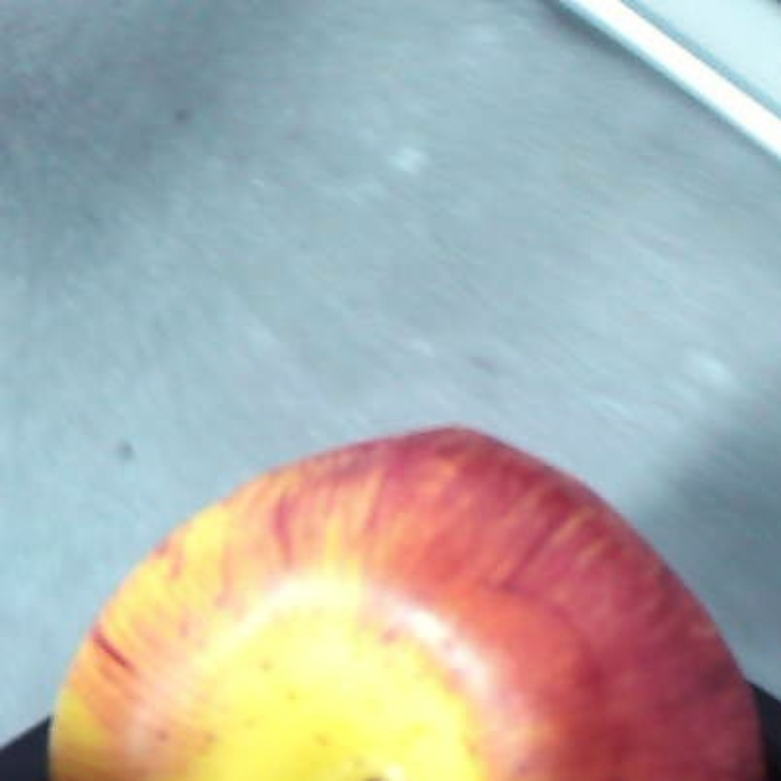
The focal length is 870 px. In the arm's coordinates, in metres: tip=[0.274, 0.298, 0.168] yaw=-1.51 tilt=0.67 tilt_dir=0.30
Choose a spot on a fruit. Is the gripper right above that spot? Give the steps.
Fruit: at (416, 698)
Spot straight below the gripper: (426, 674)
Gap right in the picture ≈ 0.008 m
Gap up in the picture ≈ -0.004 m
Picture right, in the arm's axes = (cos(yaw), sin(yaw)) = (cos(-1.51), sin(-1.51)) = (0.061, -0.998)
Picture up, in the arm's axes = (-sin(yaw), cos(yaw)) = (0.998, 0.061)
Move = gap right × picture right + gap up × picture up = 0.008 × (0.061, -0.998) + (-0.004) × (0.998, 0.061) = (-0.004, -0.008) m
New position = tip + move = (0.274, 0.298) + (-0.004, -0.008) = (0.270, 0.290) m
Length of the move = √((-0.004)² + (-0.008)²) = 0.009 m
Lined up (within 0.02 m)? 0.009 < 0.02, so yes
